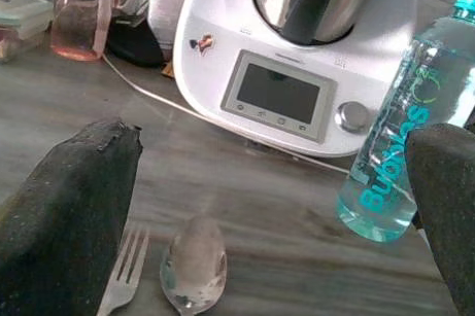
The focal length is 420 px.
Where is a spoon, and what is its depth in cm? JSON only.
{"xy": [194, 266], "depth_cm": 25.6}
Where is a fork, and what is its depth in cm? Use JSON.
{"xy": [123, 282], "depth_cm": 23.5}
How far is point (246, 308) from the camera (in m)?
0.252
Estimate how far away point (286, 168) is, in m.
0.462
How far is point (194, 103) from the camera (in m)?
0.473
